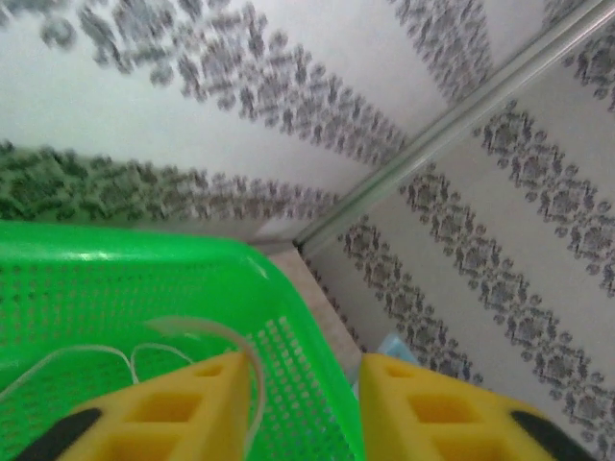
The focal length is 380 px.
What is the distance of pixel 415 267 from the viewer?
59.6cm

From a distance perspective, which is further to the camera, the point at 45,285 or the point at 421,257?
the point at 421,257

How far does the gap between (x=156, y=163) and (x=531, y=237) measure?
490 millimetres

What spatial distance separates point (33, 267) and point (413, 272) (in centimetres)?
51.6

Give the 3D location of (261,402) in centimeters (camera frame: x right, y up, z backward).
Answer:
(-3.3, -14.1, -31.3)

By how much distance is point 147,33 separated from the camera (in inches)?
7.71

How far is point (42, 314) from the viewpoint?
221 mm

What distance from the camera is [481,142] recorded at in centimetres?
54.2

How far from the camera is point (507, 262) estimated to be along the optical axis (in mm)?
533

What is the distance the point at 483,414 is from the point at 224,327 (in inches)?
11.67

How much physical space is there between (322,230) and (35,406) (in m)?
0.479

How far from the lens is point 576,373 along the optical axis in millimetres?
499

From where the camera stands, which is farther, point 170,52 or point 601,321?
point 601,321

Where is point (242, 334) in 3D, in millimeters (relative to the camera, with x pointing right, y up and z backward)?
(-52, -90, -335)

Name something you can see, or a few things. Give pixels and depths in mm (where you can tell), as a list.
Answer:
- cream cable (222, 332)
- green basket (143, 278): 257 mm

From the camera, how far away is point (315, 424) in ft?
0.980

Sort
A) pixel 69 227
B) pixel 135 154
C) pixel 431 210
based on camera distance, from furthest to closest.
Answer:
pixel 431 210 > pixel 135 154 > pixel 69 227

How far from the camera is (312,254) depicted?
2.212ft
